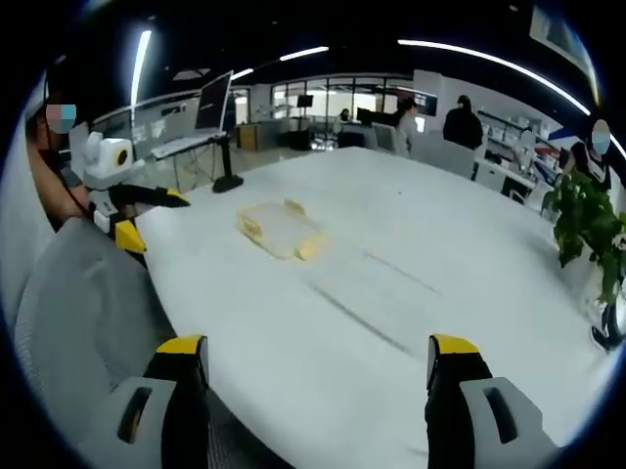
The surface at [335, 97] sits 463.0 centimetres from the camera.
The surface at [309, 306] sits 23.9 centimetres from the camera.
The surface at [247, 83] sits 452.9 centimetres from the camera.
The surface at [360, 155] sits 97.6 centimetres from the camera.
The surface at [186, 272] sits 27.2 centimetres from the camera.
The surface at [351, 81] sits 427.2 centimetres from the camera.
